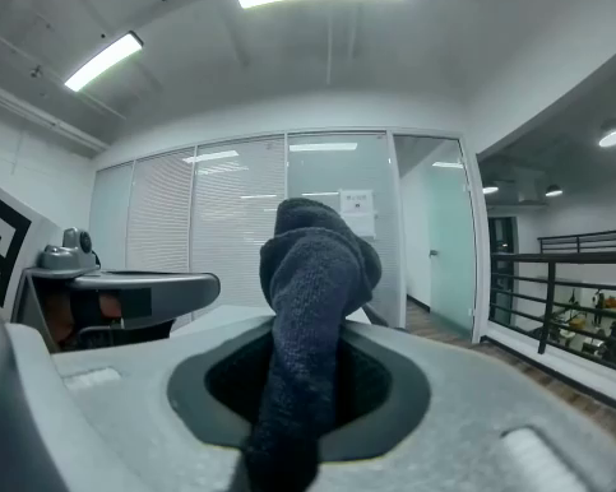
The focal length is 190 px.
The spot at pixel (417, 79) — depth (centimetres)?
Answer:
187.2 centimetres
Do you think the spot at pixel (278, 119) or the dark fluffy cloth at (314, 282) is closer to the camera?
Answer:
the dark fluffy cloth at (314, 282)
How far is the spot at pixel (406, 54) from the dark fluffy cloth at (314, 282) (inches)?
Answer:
139.8 inches
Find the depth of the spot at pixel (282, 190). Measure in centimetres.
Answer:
192.8 centimetres
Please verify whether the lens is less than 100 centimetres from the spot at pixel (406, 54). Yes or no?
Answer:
no
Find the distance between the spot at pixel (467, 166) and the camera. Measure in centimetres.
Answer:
186.9 centimetres
